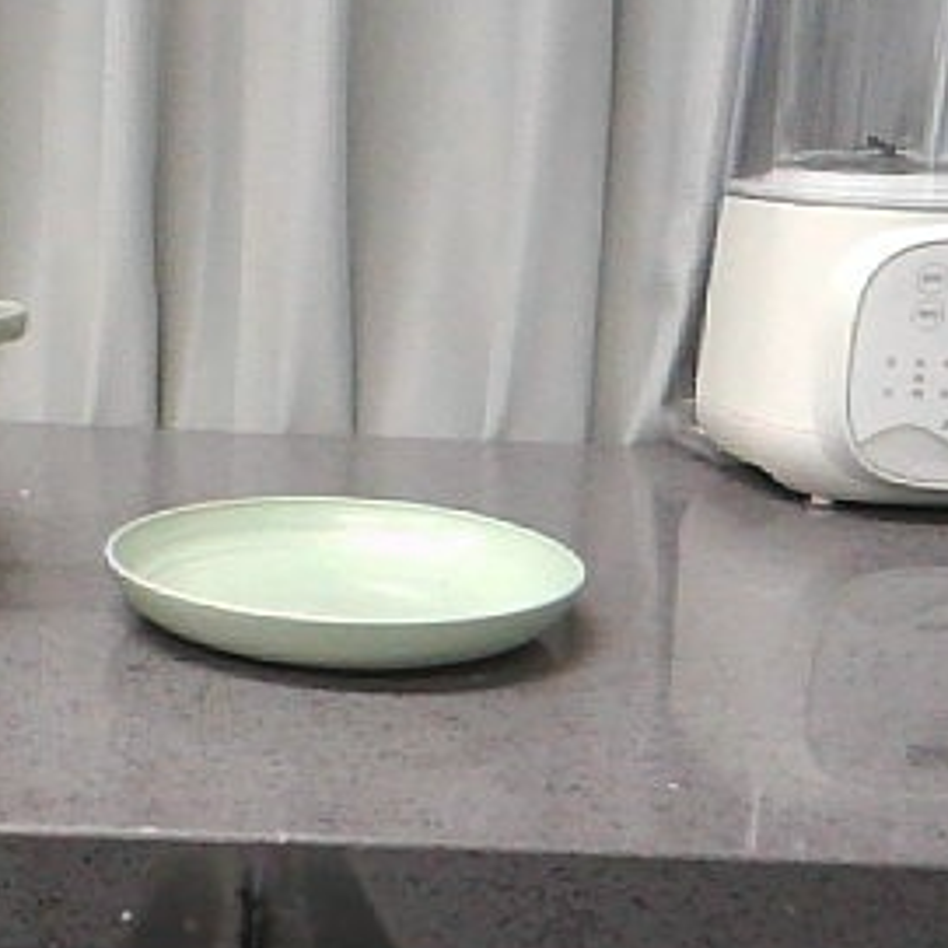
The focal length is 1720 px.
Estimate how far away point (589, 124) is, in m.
1.074
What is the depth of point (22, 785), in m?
0.540
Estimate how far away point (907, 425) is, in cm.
91.5
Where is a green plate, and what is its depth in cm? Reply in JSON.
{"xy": [299, 582], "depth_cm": 74.4}
